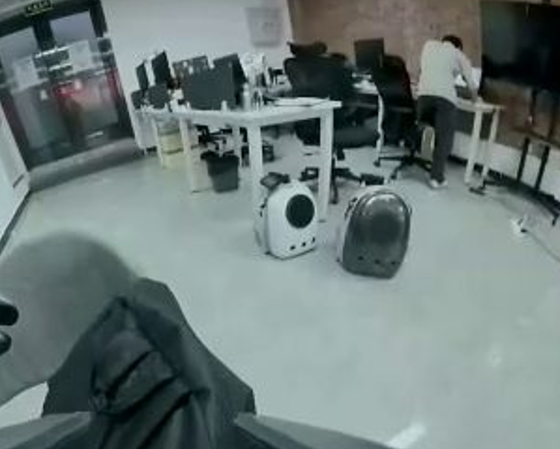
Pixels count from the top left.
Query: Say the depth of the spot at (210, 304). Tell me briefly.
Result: Estimated at 1.28 metres.
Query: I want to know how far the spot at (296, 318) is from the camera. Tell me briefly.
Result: I'd say 1.25 metres.
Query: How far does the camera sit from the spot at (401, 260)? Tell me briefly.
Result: Maybe 1.46 metres.
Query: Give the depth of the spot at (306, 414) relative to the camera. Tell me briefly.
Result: The camera is 0.87 metres from the spot at (306, 414).
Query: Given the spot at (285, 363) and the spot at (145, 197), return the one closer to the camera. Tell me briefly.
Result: the spot at (285, 363)
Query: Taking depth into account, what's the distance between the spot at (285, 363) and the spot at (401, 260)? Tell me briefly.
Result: Around 0.79 metres.
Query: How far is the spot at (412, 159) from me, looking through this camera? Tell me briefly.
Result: 2.85 metres or so.
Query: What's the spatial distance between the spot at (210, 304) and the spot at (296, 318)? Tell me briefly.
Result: Straight line: 0.41 metres.
